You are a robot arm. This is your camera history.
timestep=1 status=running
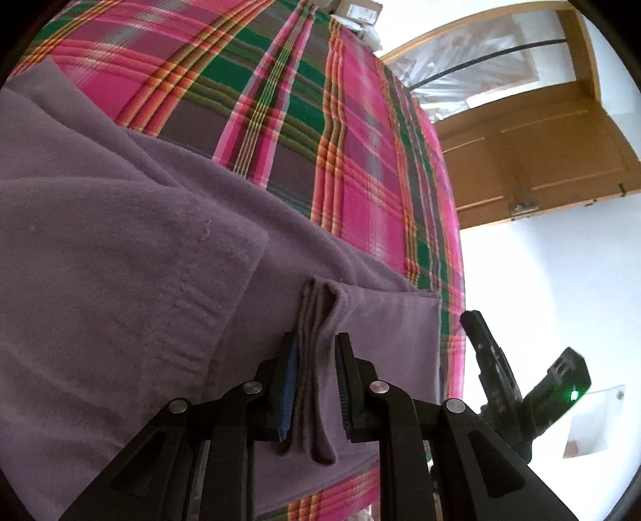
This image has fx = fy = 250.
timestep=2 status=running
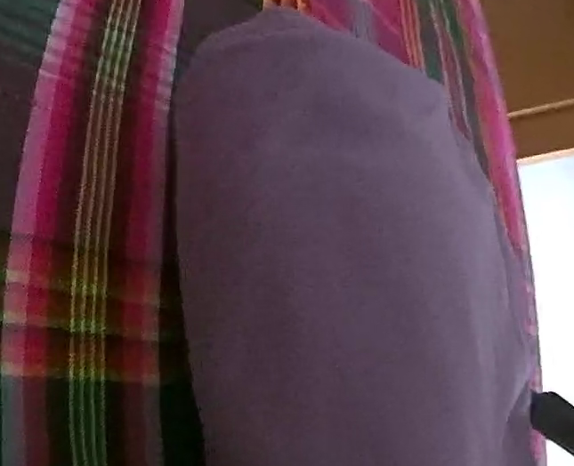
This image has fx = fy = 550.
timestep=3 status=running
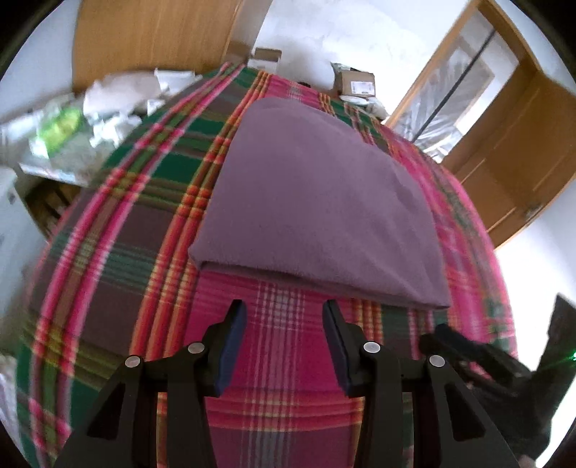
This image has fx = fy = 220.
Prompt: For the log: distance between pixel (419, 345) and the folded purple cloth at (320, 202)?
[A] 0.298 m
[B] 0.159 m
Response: [B] 0.159 m

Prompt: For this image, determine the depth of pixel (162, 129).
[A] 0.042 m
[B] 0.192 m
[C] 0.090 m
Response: [B] 0.192 m

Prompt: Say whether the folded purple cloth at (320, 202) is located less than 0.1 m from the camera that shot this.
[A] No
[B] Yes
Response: [A] No

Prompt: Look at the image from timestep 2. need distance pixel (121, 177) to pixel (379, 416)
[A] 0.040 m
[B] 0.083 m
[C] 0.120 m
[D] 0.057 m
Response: [B] 0.083 m

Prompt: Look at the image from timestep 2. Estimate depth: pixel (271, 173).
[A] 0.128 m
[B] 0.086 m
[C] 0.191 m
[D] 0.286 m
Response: [A] 0.128 m

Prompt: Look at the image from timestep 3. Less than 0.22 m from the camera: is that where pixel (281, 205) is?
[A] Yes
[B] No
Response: [A] Yes

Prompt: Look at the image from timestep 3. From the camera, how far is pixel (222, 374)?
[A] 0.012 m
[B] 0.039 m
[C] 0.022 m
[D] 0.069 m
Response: [D] 0.069 m

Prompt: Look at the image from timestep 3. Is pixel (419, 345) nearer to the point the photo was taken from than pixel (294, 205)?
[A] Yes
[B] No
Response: [B] No

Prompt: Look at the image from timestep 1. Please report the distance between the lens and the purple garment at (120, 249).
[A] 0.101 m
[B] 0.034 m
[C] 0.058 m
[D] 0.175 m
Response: [C] 0.058 m

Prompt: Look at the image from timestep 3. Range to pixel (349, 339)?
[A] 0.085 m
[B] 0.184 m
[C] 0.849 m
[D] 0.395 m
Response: [A] 0.085 m

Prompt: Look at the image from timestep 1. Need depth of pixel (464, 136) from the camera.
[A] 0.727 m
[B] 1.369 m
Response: [B] 1.369 m

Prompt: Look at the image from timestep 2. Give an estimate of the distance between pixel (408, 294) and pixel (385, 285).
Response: 0.007 m

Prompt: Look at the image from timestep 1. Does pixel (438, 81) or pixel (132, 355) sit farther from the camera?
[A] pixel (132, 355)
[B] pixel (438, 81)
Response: [B] pixel (438, 81)

